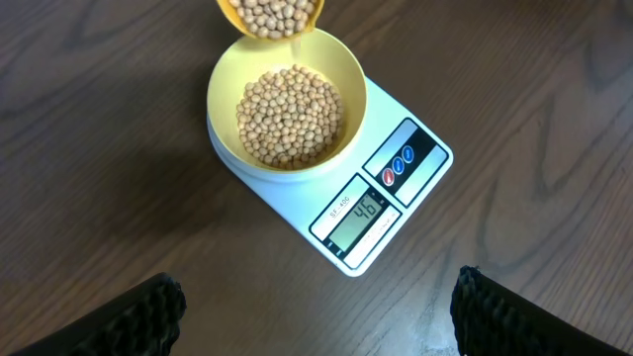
The left/right displacement of the bowl near (x=253, y=57) relative to the tool tip is 0.05 m to the left.
The approach-axis offset between the TCP and the bowl near (x=253, y=57) is 0.21 m.
Only counting the approach direction, the white digital scale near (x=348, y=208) is forward of the fingertip plane by 0.17 m.
Measured sideways from the fingers, the position of the white digital scale is 0.03 m to the right.
